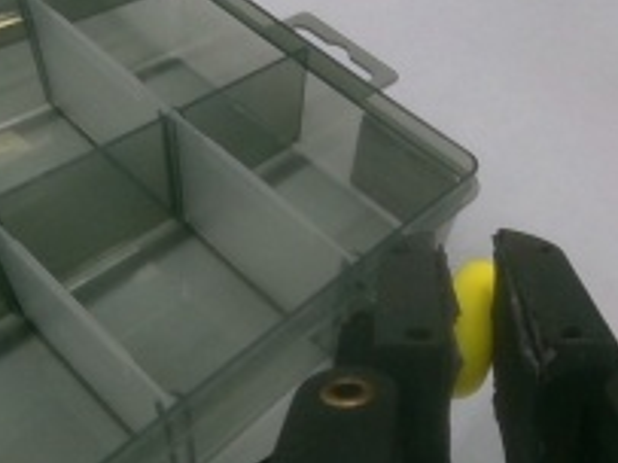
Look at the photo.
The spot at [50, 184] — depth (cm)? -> 15.7 cm
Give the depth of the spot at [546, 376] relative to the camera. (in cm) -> 7.1 cm
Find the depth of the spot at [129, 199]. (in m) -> 0.179 m
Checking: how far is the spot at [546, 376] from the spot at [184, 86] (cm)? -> 19.2 cm
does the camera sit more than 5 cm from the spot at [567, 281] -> yes
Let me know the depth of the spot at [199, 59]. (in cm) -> 23.6 cm
